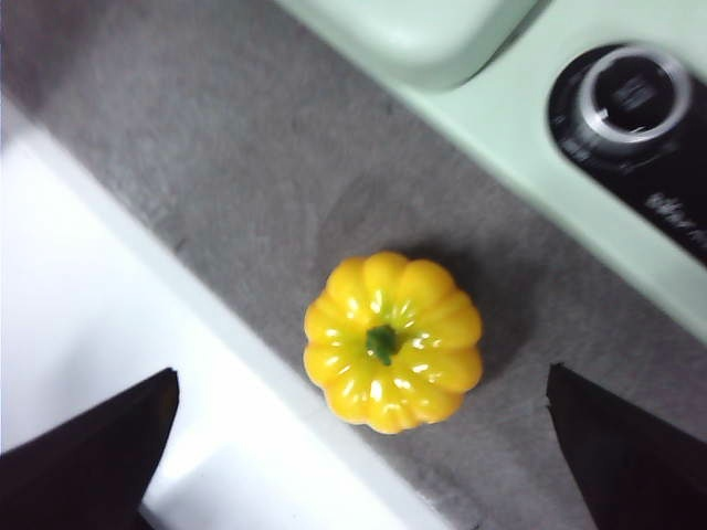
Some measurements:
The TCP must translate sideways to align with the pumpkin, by 0.012 m to the right.
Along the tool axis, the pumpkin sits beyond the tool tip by 0.076 m.
